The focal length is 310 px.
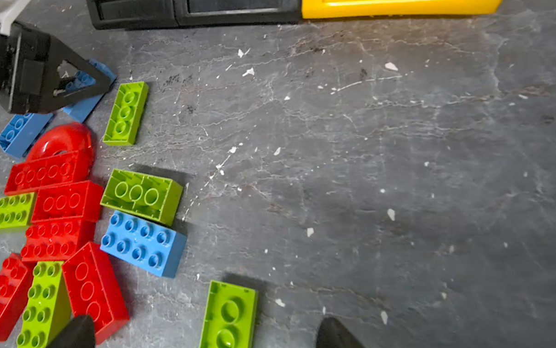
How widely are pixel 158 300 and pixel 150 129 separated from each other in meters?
0.146

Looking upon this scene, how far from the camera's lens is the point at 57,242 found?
237mm

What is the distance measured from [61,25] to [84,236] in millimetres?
327

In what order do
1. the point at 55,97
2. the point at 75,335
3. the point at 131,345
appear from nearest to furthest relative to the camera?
the point at 75,335, the point at 131,345, the point at 55,97

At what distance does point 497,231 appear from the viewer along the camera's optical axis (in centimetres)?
20.7

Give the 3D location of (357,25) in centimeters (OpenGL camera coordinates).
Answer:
(6.2, 11.7, -27.1)

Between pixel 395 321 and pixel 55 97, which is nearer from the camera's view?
pixel 395 321

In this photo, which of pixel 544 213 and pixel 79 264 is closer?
pixel 544 213

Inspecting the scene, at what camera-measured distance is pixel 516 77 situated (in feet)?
0.768

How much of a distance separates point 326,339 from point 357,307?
0.112 m

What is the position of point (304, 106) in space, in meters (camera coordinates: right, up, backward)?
(0.018, 0.051, -0.256)

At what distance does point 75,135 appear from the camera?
28.3 centimetres

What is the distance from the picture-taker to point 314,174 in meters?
0.236

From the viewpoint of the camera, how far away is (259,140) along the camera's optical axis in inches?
9.98

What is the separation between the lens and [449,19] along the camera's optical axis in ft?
0.843

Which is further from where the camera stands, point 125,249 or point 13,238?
point 13,238

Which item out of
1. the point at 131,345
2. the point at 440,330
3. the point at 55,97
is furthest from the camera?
the point at 55,97

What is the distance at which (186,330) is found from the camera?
0.215m

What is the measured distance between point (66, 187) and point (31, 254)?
0.209ft

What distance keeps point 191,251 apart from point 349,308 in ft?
0.368

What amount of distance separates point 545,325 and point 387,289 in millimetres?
67

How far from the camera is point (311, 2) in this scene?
0.242 m

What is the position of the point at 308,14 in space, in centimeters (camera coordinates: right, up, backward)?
(2.2, 11.8, -24.8)
